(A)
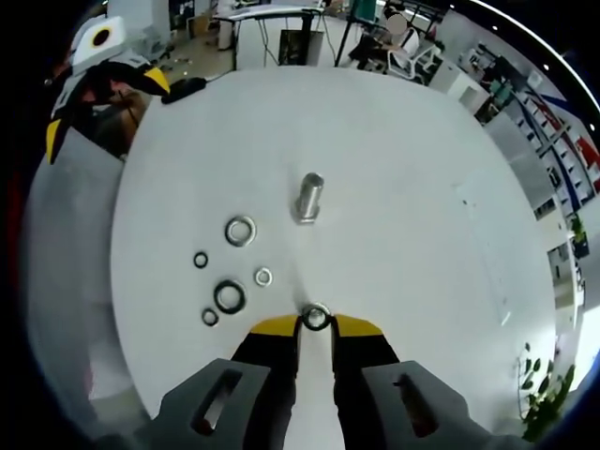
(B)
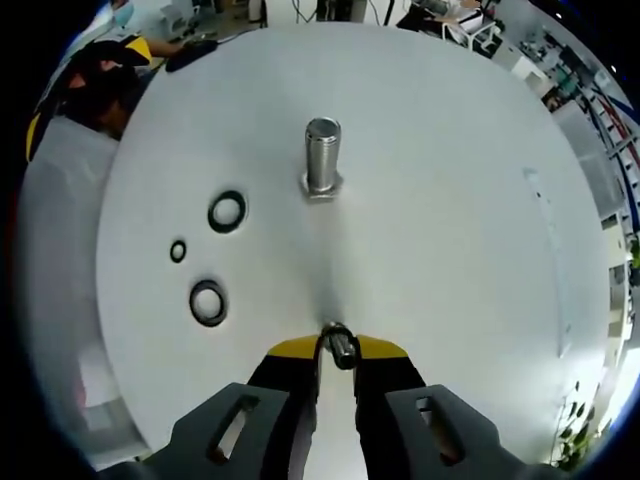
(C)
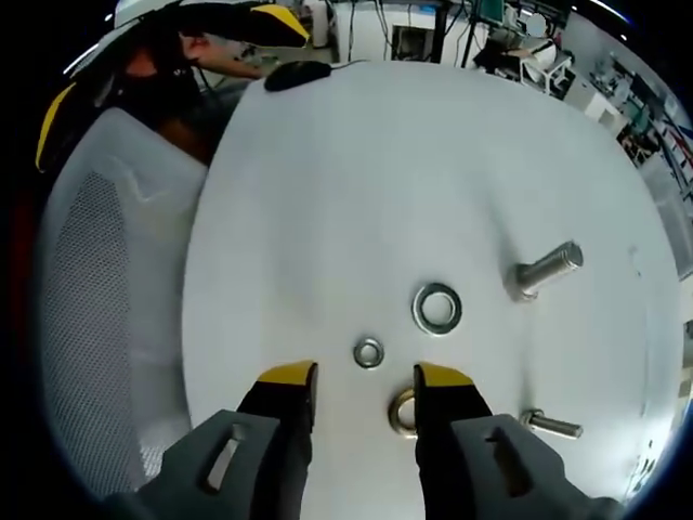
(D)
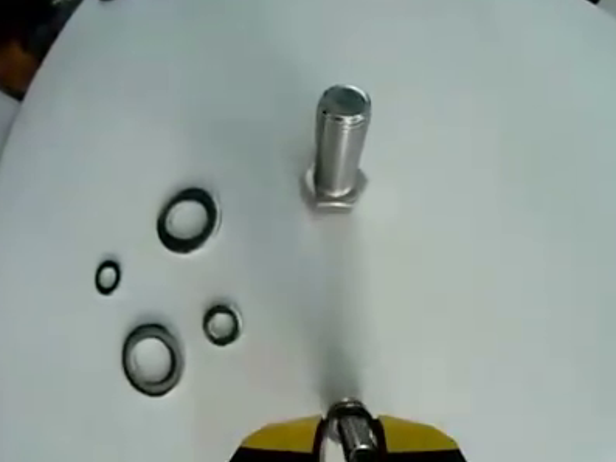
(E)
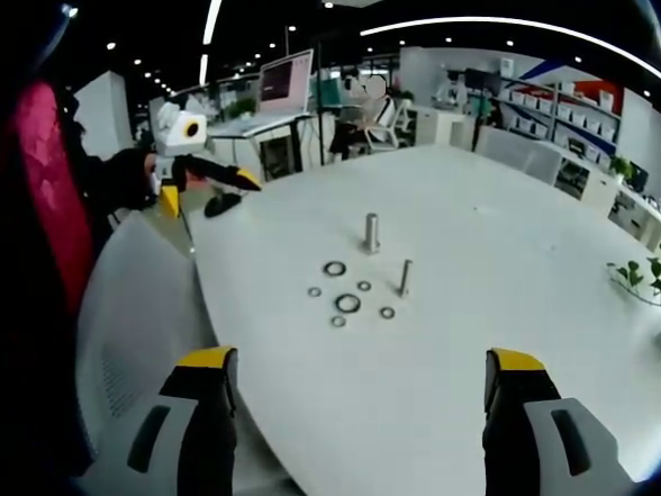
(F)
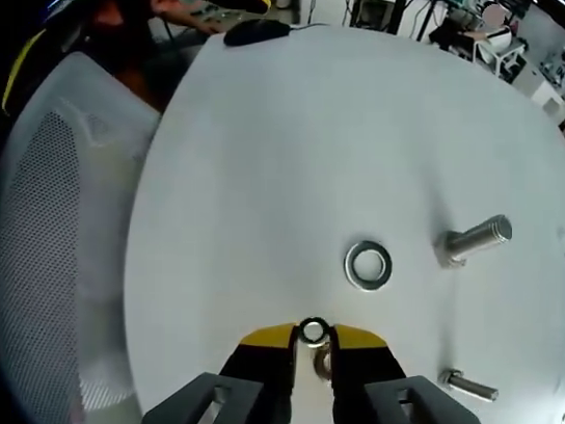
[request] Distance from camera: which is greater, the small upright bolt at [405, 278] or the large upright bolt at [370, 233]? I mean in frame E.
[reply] large upright bolt
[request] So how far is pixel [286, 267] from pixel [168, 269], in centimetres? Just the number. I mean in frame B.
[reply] 10.3
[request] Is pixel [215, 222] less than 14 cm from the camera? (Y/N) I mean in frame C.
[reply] N
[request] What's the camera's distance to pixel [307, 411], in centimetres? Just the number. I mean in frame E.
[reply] 20.2
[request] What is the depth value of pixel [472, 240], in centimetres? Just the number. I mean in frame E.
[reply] 40.3
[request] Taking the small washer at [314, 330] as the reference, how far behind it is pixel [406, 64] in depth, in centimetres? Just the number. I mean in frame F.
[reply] 13.9
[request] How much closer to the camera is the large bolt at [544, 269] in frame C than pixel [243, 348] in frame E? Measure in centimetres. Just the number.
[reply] 15.8
